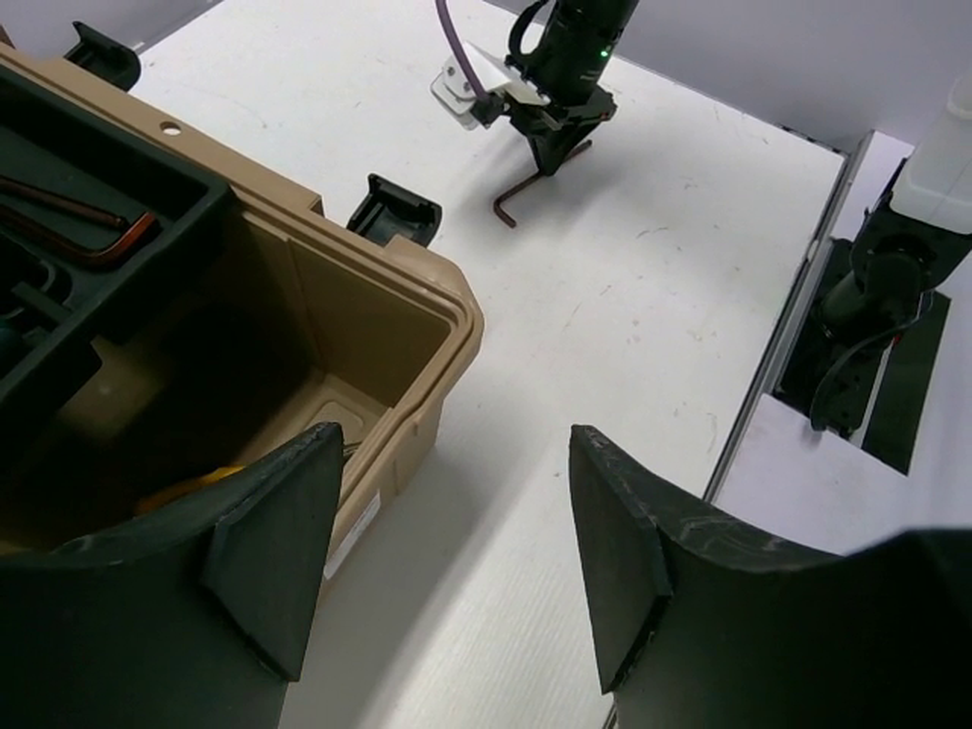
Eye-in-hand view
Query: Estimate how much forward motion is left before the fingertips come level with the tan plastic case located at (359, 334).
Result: Roughly 17.4 cm
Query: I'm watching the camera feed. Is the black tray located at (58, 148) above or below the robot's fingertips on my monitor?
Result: Above
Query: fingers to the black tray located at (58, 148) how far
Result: Roughly 37.6 cm
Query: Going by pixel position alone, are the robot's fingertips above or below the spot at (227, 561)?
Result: Above
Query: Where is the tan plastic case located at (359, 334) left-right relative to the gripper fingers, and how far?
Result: 6.9 cm left
